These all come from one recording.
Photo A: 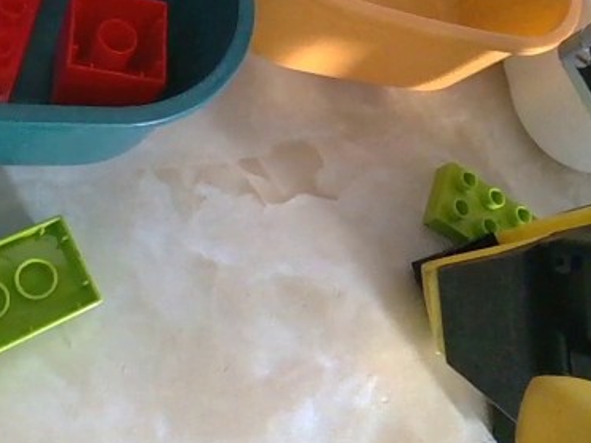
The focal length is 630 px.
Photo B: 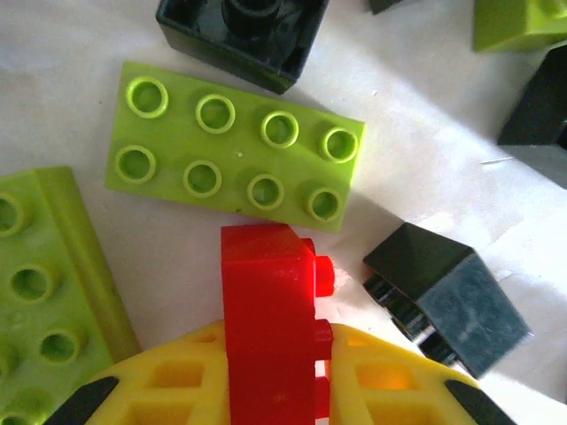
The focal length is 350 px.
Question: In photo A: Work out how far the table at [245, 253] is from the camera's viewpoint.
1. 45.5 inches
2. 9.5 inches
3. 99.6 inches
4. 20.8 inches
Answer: 2.

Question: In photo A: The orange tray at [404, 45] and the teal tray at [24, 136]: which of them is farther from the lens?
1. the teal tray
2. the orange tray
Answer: 2.

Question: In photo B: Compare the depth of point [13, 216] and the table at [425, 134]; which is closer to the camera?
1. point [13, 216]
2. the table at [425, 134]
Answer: 1.

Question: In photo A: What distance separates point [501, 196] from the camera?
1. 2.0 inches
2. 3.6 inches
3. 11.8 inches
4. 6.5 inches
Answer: 3.

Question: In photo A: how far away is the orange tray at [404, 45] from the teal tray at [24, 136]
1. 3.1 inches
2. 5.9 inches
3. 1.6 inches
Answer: 2.

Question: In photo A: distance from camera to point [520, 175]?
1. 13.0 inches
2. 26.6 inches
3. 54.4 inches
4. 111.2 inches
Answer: 1.

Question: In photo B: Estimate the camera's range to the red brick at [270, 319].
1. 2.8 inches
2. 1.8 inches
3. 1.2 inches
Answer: 1.

